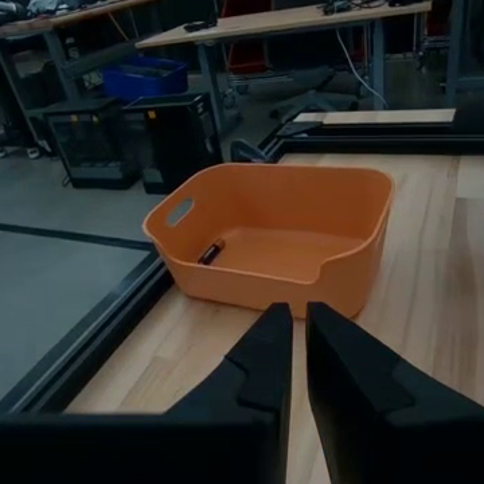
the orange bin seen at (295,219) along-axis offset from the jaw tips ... 0.35 m
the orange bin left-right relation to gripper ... Right
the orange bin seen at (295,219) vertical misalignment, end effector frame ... Down: 0.08 m
